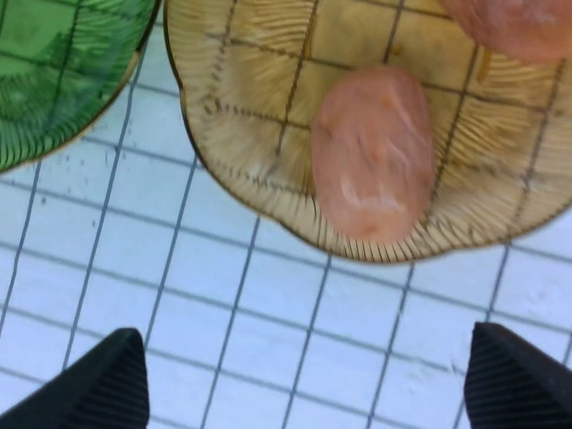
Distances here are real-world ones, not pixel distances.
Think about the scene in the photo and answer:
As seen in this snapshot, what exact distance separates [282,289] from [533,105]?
0.605ft

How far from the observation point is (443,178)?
32.2 centimetres

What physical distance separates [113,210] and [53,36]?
119 millimetres

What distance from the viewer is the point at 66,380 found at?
3.61 inches

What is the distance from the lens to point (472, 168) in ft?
1.052

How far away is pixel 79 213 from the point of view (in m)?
0.353

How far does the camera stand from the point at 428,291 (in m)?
0.325

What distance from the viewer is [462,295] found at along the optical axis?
322mm

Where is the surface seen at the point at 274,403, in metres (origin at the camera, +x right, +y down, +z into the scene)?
(-0.007, 0.118, 0.336)

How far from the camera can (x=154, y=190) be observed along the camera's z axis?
1.137ft

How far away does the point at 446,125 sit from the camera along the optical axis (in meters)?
0.323

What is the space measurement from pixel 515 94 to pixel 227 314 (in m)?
0.218

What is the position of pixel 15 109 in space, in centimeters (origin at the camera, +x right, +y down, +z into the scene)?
(-17.6, -6.8, 35.5)

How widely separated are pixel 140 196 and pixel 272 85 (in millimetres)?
110

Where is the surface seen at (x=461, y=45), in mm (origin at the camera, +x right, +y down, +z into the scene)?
(104, -100, 322)

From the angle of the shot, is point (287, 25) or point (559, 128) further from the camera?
point (287, 25)

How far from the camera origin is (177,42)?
12.64 inches

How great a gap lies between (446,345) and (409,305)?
32 millimetres

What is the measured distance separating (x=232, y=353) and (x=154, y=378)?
5.4cm

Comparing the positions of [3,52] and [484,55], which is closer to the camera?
[484,55]
